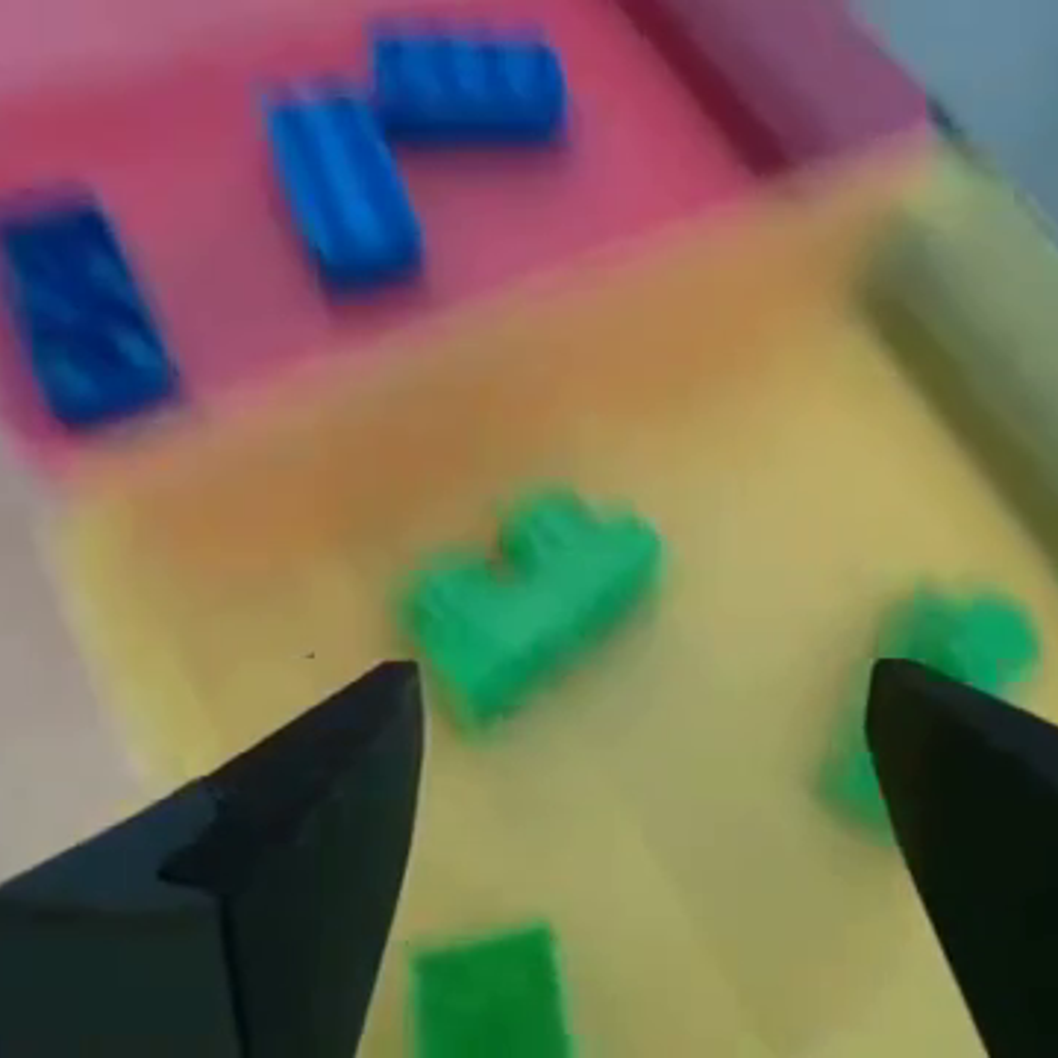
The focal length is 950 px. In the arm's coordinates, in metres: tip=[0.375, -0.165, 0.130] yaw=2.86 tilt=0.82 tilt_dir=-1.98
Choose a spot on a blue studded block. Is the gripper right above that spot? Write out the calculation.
Blue studded block: pixel (351, 207)
Where the gripper would land: (522, 851)
Offset right in the image: about -0.056 m
Offset up in the image: about 0.173 m
Image right, in the arm's axes = (cos(yaw), sin(yaw)) = (cos(2.86), sin(2.86)) = (-0.961, 0.278)
Image up, in the arm's axes = (-sin(yaw), cos(yaw)) = (-0.278, -0.961)
Move = offset right * image right + offset up * image up = -0.056 * (-0.961, 0.278) + 0.173 * (-0.278, -0.961) = (0.006, -0.182) m
Goal = tip + move = (0.375, -0.165) + (0.006, -0.182) = (0.381, -0.347) m
Distance to move = sqrt(0.006^2 + (-0.182)^2) = 0.182 m
Lined up (within 0.02 m)? 0.182 >= 0.02, so no
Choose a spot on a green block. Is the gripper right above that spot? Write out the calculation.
Green block: pixel (486, 983)
Where the gripper would land: (522, 851)
Offset right in the image: about -0.010 m
Offset up in the image: about -0.029 m
Image right, in the arm's axes = (cos(yaw), sin(yaw)) = (cos(2.86), sin(2.86)) = (-0.961, 0.278)
Image up, in the arm's axes = (-sin(yaw), cos(yaw)) = (-0.278, -0.961)
Move = offset right * image right + offset up * image up = -0.010 * (-0.961, 0.278) + (-0.029) * (-0.278, -0.961) = (0.018, 0.025) m
Goal = tip + move = (0.375, -0.165) + (0.018, 0.025) = (0.393, -0.140) m
Distance to move = sqrt(0.018^2 + 0.025^2) = 0.031 m
Lined up (within 0.02 m)? 0.031 >= 0.02, so no
